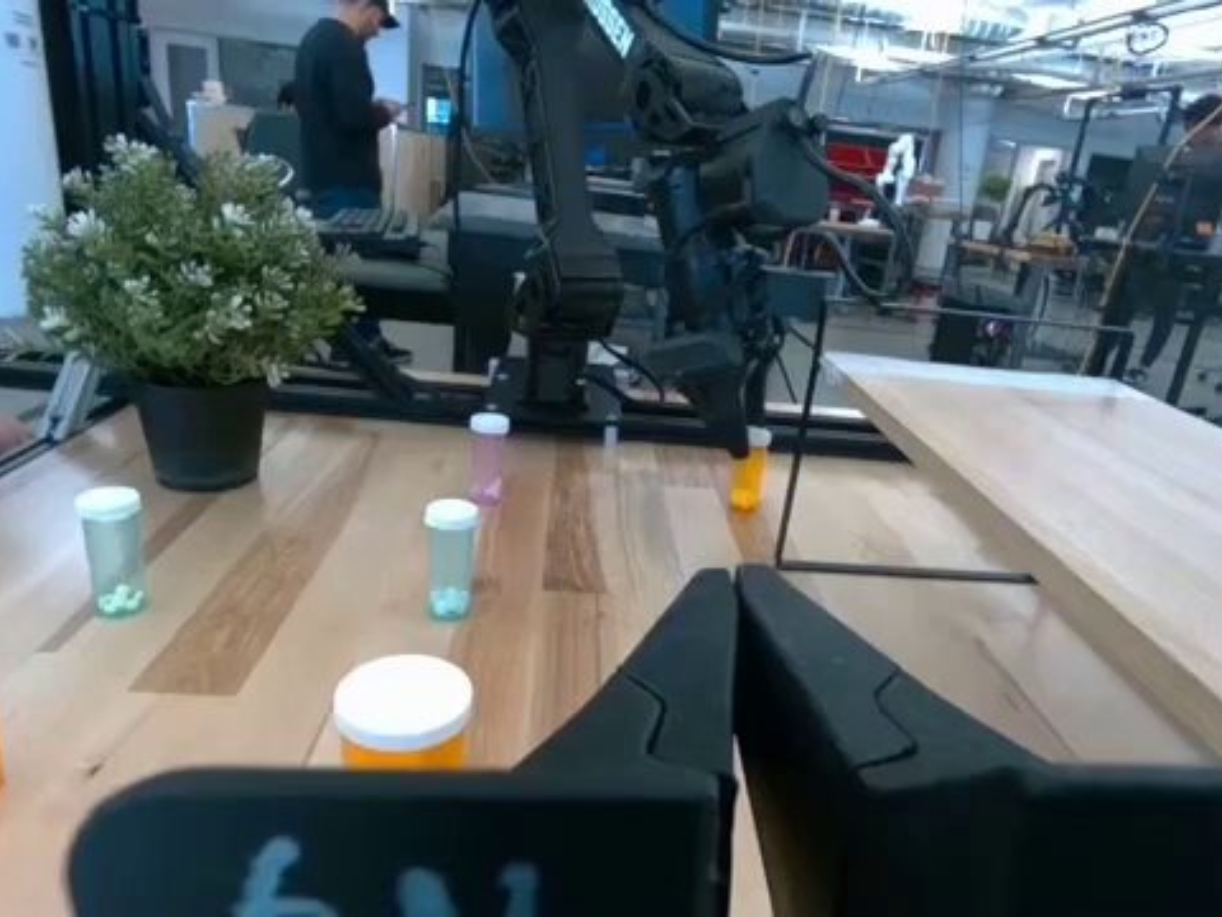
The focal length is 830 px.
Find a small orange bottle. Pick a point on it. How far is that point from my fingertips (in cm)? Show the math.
Where the fingertips would meet: pixel (735, 608), depth: about 10.9 cm
Small orange bottle: pixel (403, 699), depth: about 27.3 cm
Forward = object depth - fingertip depth = 27.3 - 10.9 = 16.4 cm
Right of the fingertips: about -9.4 cm
Down from the fingertips: about 5.8 cm
Straight-line distance = sqrt(forward^2 + right^2 + down^2) = sqrt(16.4^2 + (-9.4)^2 + 5.8^2) = 19.8 cm
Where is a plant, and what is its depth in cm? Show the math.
Location: (189, 291)
Edges: (177, 383), (209, 156)
Span in the image = sqrt((209 - 177)^2 + (383 - 156)^2) = 229 px
Actual span: about 14.3 cm
Depth = focal length * actual span / span in the image = 830 * 14.3 / 229 = 51.8 cm
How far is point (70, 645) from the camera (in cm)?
38.5
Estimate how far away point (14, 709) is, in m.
0.341
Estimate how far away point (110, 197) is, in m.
0.481
